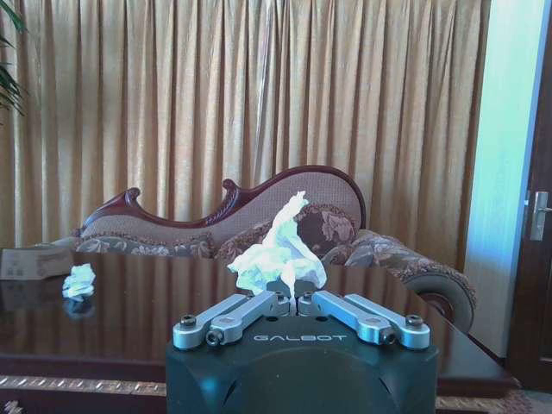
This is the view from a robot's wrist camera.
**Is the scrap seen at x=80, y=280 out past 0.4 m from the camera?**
yes

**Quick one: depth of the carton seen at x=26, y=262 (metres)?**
around 0.59 m

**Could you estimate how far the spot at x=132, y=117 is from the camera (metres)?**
around 2.43 m

